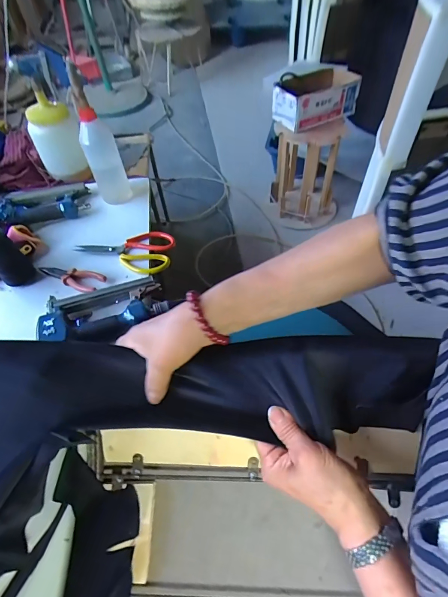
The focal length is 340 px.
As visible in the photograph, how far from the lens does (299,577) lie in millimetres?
338

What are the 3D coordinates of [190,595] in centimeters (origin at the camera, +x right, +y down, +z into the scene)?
(-3.6, 31.9, 33.8)

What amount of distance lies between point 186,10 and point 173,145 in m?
0.436

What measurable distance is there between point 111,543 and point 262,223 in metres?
1.133

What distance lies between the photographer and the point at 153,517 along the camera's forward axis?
37.2cm

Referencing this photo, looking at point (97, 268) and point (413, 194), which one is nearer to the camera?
point (413, 194)

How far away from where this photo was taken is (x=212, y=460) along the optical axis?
1.204 feet

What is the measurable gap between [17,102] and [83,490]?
1.561 metres

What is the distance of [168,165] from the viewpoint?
1.439 meters

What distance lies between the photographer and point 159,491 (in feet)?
1.241

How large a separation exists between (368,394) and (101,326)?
405 millimetres

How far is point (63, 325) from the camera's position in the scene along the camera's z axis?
1.712 feet

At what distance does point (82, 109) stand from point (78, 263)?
262 millimetres

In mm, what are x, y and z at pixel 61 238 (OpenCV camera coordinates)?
(-329, -119, 715)

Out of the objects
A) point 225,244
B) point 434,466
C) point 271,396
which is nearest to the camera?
point 434,466

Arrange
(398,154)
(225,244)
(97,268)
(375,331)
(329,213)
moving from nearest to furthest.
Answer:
(375,331)
(97,268)
(398,154)
(225,244)
(329,213)

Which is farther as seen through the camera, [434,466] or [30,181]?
[30,181]

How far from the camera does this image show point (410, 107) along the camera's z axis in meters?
0.722

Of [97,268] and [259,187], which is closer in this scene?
[97,268]

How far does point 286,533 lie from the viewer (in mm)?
350

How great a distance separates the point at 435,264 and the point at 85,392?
12.80 inches

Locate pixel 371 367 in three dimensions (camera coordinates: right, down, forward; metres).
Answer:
(0.144, 0.068, 0.317)

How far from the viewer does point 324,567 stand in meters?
0.337
